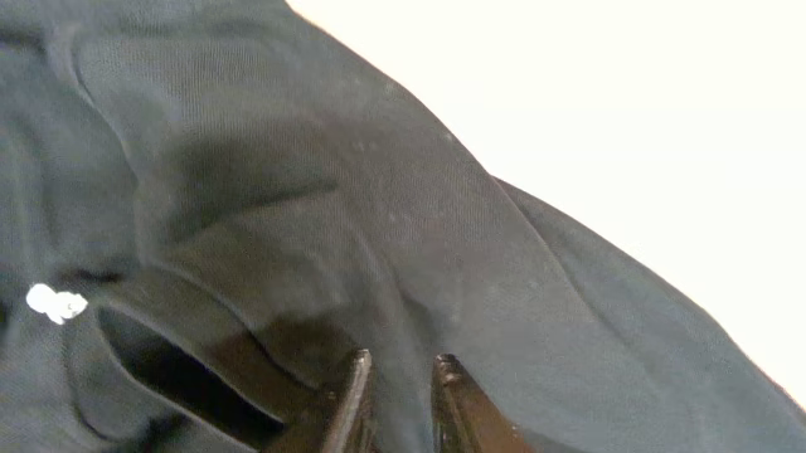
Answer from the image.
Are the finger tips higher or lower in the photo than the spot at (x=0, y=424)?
The finger tips are higher in the photo.
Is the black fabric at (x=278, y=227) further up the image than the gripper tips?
Yes.
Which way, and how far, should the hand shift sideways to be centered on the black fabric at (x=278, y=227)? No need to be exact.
From here, 5 cm left.
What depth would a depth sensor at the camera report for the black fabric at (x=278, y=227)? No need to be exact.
16 cm.
